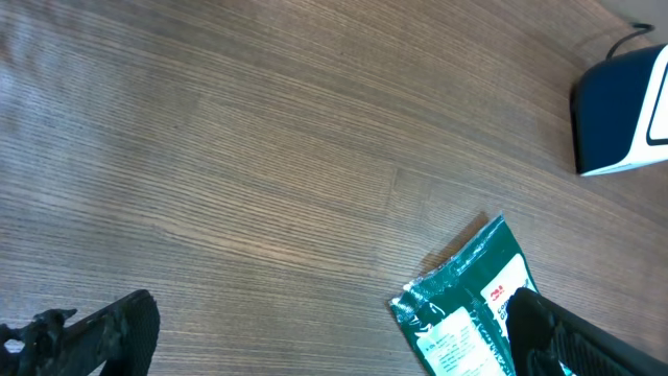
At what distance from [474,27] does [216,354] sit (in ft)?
1.204

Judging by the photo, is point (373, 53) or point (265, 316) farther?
point (373, 53)

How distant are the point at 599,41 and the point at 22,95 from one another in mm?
562

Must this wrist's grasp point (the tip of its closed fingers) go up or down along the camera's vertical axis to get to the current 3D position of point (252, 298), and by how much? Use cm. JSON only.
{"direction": "down", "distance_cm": 4.4}

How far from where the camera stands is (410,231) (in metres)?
0.292

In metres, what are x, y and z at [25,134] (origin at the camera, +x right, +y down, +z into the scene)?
(-0.186, -0.033, 0.201)

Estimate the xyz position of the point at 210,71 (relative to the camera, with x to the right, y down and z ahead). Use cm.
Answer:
(-9.0, -8.4, 24.2)

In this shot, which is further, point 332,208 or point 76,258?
point 332,208

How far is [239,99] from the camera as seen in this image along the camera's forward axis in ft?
0.814

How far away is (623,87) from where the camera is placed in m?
0.317

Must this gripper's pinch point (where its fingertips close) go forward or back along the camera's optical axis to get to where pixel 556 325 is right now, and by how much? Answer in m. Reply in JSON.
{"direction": "back", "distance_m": 0.022}

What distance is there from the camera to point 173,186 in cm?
22.8

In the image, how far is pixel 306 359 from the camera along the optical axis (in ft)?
0.825

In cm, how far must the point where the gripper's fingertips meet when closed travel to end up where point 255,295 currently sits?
16.3

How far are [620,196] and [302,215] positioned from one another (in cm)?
39.2

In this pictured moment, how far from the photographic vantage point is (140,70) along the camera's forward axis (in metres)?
0.226

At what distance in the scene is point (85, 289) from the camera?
20.6 centimetres

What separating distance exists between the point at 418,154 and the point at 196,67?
190mm

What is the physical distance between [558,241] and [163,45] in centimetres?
40.7

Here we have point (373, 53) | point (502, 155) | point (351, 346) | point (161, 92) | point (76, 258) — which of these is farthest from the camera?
point (502, 155)

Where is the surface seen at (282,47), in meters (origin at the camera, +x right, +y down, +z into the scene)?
(-0.042, -0.110, 0.263)

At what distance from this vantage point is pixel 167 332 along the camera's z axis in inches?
8.67

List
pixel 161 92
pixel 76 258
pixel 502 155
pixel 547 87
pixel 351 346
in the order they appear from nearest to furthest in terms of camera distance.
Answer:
1. pixel 76 258
2. pixel 161 92
3. pixel 351 346
4. pixel 502 155
5. pixel 547 87

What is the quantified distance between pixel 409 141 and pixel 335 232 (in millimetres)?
105

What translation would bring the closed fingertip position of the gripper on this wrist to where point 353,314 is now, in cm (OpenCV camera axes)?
(1.4, 6.6, 17.2)

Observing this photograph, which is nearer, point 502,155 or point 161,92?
point 161,92

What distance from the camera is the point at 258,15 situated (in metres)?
0.258
